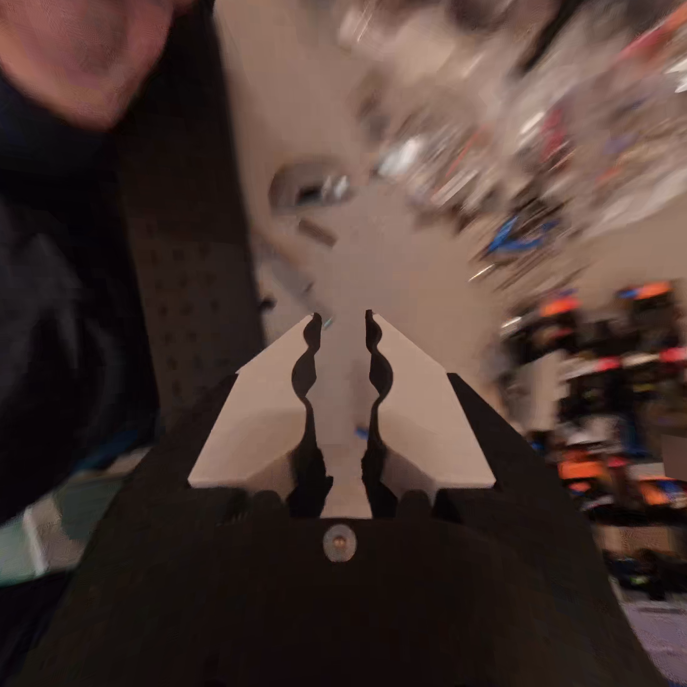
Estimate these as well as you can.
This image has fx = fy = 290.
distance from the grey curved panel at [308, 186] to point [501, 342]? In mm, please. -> The segment joining the grey curved panel at [308, 186] and point [501, 342] has a length of 182 mm.
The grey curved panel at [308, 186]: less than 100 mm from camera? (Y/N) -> N.
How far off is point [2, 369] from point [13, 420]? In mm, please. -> Point [2, 369] lies at a distance from point [13, 420] of about 40 mm.
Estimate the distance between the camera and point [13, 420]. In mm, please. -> Point [13, 420] lies at roughly 221 mm from the camera.
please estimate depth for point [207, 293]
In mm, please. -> The scene depth at point [207, 293] is 218 mm.
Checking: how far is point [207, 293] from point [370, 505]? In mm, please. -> The distance from point [207, 293] to point [370, 505] is 213 mm.
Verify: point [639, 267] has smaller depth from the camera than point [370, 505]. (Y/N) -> Y.
